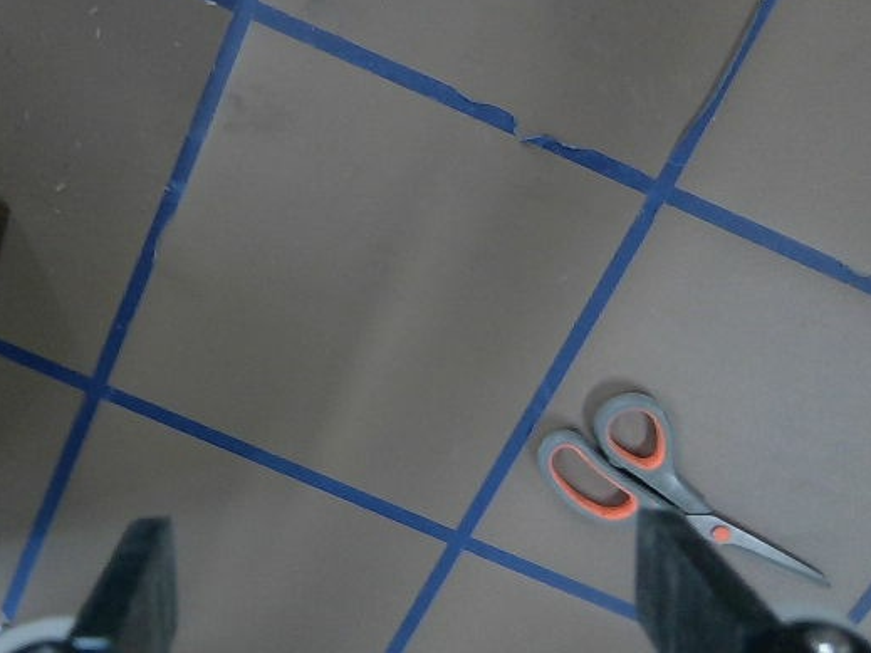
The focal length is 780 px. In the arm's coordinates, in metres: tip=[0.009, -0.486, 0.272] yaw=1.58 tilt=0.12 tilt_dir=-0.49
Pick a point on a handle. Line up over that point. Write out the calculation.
Handle: at (564, 438)
Going straight down, the gripper lands at: (395, 254)
Gap right in the picture ≈ 0.096 m
Gap up in the picture ≈ -0.111 m
Picture right, in the arm's axes = (cos(yaw), sin(yaw)) = (cos(1.58), sin(1.58)) = (-0.009, 1.000)
Picture up, in the arm's axes = (-sin(yaw), cos(yaw)) = (-1.000, -0.009)
Move = gap right * picture right + gap up * picture up = 0.096 * (-0.009, 1.000) + (-0.111) * (-1.000, -0.009) = (0.110, 0.097) m
New position = tip + move = (0.009, -0.486) + (0.110, 0.097) = (0.119, -0.389) m
Distance to move = sqrt(0.110^2 + 0.097^2) = 0.147 m
Lined up before moving (within 0.02 m)? 0.147 >= 0.02, so no
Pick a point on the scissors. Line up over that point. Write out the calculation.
Scissors: at (646, 460)
Going straight down, the gripper lands at: (395, 254)
Gap right in the picture ≈ 0.143 m
Gap up in the picture ≈ -0.124 m
Picture right, in the arm's axes = (cos(yaw), sin(yaw)) = (cos(1.58), sin(1.58)) = (-0.009, 1.000)
Picture up, in the arm's axes = (-sin(yaw), cos(yaw)) = (-1.000, -0.009)
Move = gap right * picture right + gap up * picture up = 0.143 * (-0.009, 1.000) + (-0.124) * (-1.000, -0.009) = (0.123, 0.144) m
New position = tip + move = (0.009, -0.486) + (0.123, 0.144) = (0.132, -0.342) m
Distance to move = sqrt(0.123^2 + 0.144^2) = 0.189 m
Lined up before moving (within 0.02 m)? 0.189 >= 0.02, so no
